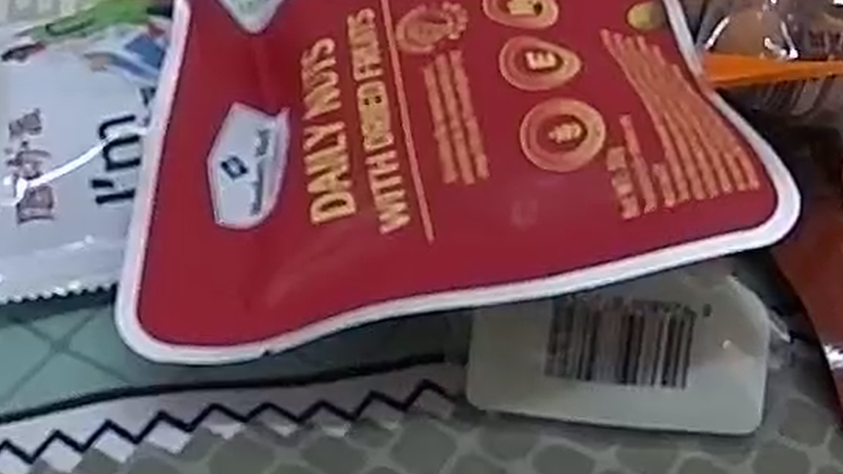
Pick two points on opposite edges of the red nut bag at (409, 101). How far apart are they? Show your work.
Physical size ≈ 10.8 cm
Endpoints: (145, 155), (688, 46)
Size in the image = sqrt((688 - 145)^2 + (155 - 46)^2) = 554 px
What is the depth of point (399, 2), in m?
0.230
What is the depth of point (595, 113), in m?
0.195
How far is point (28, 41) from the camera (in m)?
0.277
